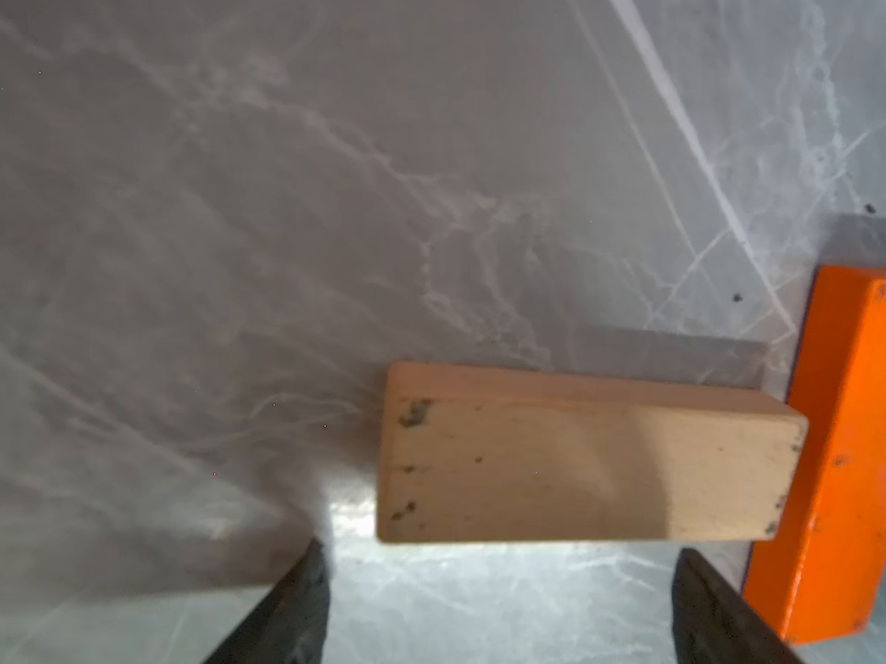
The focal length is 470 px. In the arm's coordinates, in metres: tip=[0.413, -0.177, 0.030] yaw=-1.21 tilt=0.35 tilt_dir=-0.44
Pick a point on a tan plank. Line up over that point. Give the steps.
Tan plank: at (581, 473)
Where the gripper would land: (491, 536)
Error right in the picture ≈ 0.014 m
Error up in the picture ≈ 0.021 m
Picture right, in the arm's axes = (cos(yaw), sin(yaw)) = (cos(-1.21), sin(-1.21)) = (0.353, -0.936)
Picture up, in the arm's axes = (-sin(yaw), cos(yaw)) = (0.936, 0.353)
Move = error right × picture right + error up × picture up = 0.014 × (0.353, -0.936) + 0.021 × (0.936, 0.353) = (0.025, -0.006) m
New position = tip + move = (0.413, -0.177) + (0.025, -0.006) = (0.438, -0.183) m
Length of the move = √(0.025² + (-0.006)²) = 0.026 m
Lined up before the move (within 0.02 m)? 0.026 ≥ 0.02, so no
